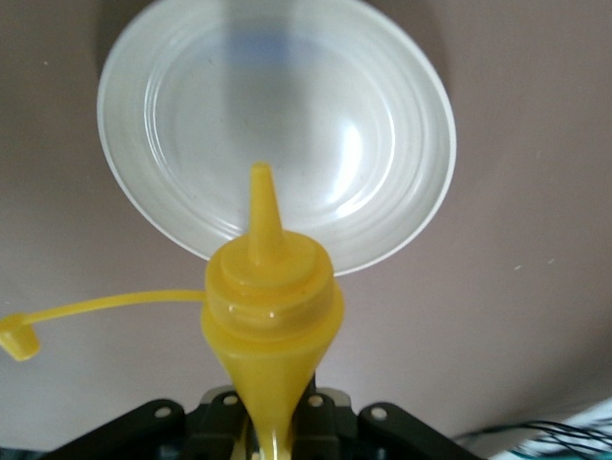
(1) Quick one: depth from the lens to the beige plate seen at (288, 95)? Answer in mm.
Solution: About 210 mm from the camera.
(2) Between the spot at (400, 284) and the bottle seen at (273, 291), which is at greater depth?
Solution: Probably the spot at (400, 284).
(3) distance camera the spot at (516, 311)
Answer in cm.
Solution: It's 36.4 cm away.
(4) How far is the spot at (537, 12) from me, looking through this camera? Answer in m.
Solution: Roughly 0.177 m from the viewpoint.
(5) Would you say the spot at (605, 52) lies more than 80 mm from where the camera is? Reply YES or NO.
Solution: YES
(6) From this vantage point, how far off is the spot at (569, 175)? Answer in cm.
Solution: Close to 24.4 cm.
